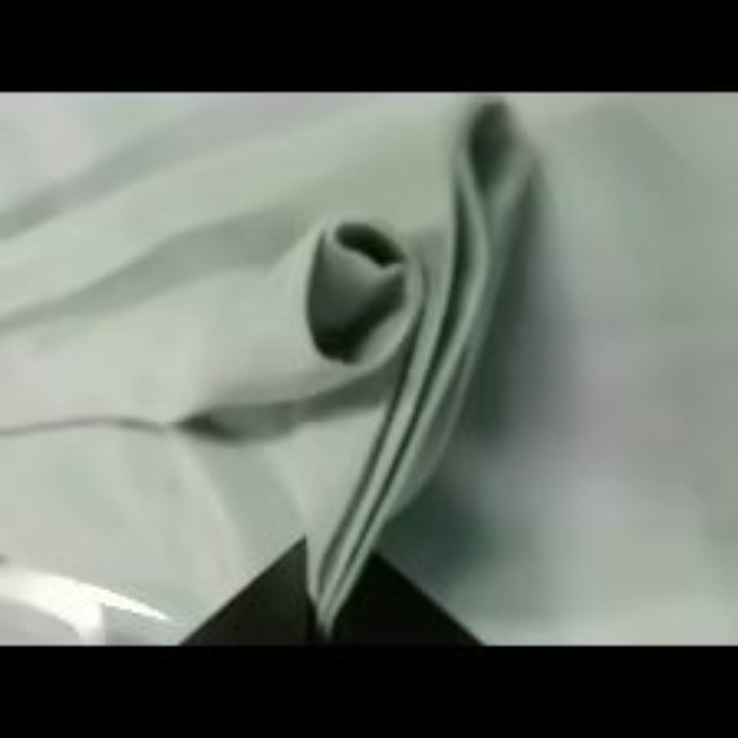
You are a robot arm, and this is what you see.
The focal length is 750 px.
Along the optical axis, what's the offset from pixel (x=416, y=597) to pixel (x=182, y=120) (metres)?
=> 0.052 m
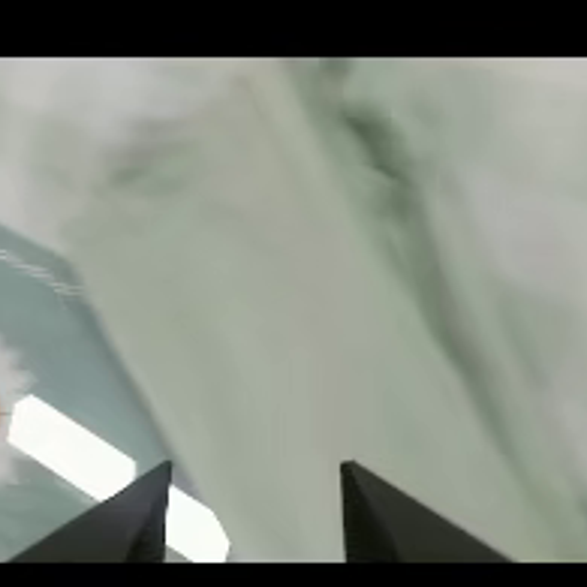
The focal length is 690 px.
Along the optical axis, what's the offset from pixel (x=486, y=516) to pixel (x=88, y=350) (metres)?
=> 0.137 m
